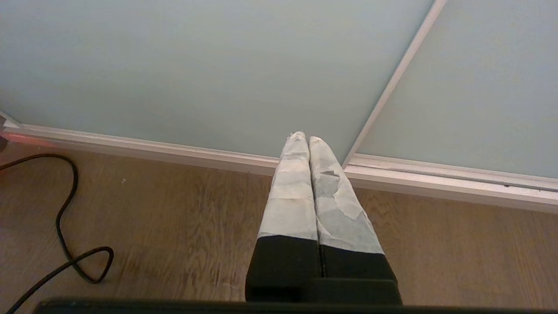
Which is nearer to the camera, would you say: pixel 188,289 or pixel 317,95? pixel 317,95
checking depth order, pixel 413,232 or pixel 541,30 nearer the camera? pixel 541,30
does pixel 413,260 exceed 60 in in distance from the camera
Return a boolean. false
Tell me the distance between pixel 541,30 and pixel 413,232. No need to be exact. roughly 20 in
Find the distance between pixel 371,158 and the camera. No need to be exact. roughly 27 in
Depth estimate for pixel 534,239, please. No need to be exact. roughly 28 in
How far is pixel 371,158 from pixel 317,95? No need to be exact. roughly 11 in
